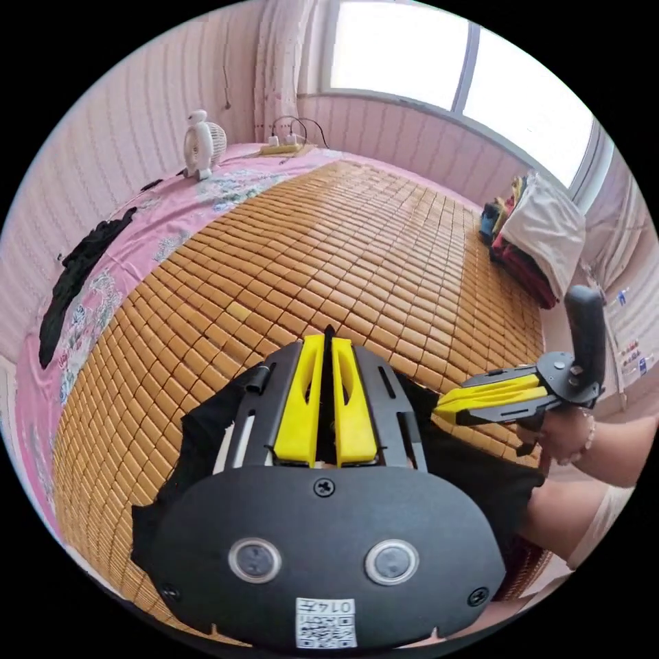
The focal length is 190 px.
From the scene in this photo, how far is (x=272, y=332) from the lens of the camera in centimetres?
27.6

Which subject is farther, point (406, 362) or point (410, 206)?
point (410, 206)

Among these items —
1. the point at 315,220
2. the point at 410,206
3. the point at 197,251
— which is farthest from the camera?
the point at 410,206

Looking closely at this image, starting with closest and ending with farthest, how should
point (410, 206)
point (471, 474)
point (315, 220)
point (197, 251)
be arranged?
point (471, 474) < point (197, 251) < point (315, 220) < point (410, 206)

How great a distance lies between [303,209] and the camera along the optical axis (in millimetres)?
443

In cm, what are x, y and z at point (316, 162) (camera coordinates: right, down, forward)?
(-7.3, -80.4, 68.2)

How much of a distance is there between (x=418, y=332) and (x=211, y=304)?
0.348 meters

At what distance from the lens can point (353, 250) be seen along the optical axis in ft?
1.233

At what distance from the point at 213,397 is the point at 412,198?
0.811 metres

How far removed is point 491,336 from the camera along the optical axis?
1.022 feet

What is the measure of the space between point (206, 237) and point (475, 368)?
625 mm

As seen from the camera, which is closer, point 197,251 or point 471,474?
point 471,474

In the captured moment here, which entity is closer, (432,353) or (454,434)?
(454,434)

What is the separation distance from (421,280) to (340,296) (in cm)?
17.4

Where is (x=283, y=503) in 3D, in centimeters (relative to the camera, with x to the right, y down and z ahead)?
(-1.3, 4.6, 4.1)

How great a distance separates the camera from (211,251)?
1.138ft

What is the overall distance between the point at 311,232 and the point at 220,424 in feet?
1.321

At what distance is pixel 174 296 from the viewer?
287mm

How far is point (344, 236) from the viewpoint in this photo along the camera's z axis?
0.397 metres

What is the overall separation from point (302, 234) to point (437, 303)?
1.032 ft

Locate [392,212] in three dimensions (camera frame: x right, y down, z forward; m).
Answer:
(0.176, -0.359, 0.481)

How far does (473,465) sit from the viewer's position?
0.640 feet

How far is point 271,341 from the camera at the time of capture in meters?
0.270
